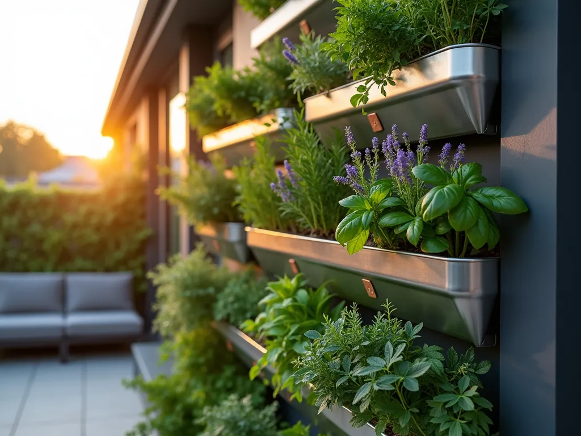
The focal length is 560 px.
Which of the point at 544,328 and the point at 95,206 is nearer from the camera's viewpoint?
the point at 544,328

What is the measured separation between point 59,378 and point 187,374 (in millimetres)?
2610

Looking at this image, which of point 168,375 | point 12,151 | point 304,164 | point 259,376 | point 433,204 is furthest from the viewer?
point 12,151

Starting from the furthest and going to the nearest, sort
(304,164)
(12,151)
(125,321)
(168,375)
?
(12,151) → (125,321) → (168,375) → (304,164)

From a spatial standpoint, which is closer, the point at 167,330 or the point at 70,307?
the point at 167,330

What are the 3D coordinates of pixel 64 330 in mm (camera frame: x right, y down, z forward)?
(-2291, 1141, 5719)

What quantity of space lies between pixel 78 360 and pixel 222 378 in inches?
141

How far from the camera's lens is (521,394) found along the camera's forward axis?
3.94ft

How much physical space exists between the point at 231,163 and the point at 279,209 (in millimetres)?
1201

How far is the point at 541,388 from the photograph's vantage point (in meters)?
1.15

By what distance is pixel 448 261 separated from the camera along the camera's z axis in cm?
116

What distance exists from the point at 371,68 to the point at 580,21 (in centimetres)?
46

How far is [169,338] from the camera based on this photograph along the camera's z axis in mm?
5688

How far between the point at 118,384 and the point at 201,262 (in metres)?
2.40

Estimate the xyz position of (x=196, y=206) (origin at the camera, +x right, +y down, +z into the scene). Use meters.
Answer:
(-0.51, -0.06, 3.06)

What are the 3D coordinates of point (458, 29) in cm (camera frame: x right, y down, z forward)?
(38, -42, 126)

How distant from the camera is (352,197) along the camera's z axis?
133 centimetres

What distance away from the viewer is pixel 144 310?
22.6 ft

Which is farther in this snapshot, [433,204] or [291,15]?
[291,15]

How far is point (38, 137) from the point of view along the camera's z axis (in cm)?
2311

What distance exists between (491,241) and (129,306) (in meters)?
5.72

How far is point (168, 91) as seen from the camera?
632 centimetres

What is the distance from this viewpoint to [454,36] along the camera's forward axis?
1279 mm
